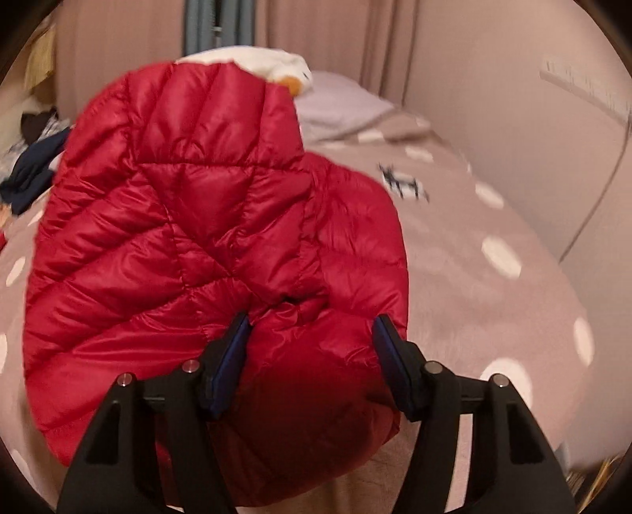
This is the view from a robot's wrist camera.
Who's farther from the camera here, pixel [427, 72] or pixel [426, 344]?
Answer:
pixel [427, 72]
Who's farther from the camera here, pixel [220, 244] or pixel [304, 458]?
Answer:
pixel [220, 244]
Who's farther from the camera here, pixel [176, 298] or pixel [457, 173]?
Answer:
pixel [457, 173]
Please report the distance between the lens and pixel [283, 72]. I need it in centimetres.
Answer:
58.5
